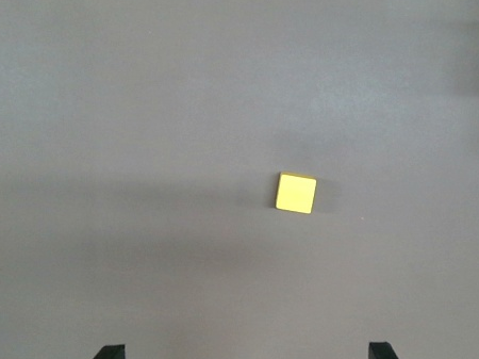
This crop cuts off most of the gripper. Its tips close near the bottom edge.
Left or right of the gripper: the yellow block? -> right
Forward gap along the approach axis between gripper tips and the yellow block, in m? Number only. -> 0.42
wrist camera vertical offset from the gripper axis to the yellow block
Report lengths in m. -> up by 0.02
